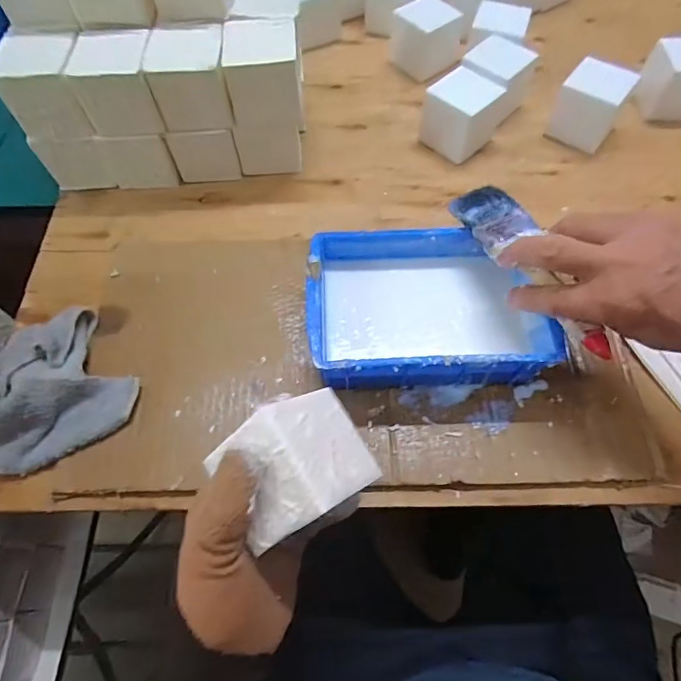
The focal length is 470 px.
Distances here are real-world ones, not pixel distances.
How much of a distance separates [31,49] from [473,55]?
46.3cm

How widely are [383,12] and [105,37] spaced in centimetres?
39.0

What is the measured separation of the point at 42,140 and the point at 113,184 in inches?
2.99

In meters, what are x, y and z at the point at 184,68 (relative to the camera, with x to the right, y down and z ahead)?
(-0.141, -0.246, 0.426)

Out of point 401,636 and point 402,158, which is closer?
point 401,636

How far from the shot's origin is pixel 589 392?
0.41m

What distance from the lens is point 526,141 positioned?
577 mm

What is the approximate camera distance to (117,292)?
1.566ft

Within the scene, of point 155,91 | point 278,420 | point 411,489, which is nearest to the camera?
point 278,420

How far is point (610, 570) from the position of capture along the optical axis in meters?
0.54

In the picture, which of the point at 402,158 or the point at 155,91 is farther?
the point at 402,158

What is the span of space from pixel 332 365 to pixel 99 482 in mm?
217

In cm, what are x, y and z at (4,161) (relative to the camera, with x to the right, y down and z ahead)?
(-44.0, -23.5, 61.5)

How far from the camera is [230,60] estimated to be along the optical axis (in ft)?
1.43

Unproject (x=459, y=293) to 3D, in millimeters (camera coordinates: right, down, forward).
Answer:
(109, -43, 431)

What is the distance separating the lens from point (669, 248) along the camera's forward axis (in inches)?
11.67

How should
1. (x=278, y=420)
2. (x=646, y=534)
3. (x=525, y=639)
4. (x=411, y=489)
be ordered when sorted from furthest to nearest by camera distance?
(x=646, y=534)
(x=525, y=639)
(x=411, y=489)
(x=278, y=420)

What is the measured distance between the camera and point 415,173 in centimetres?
55.5

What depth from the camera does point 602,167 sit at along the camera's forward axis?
55.3 cm

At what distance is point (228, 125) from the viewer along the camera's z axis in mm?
491

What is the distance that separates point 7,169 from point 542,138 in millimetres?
686

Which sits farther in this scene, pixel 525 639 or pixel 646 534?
pixel 646 534

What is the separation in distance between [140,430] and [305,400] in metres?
0.19
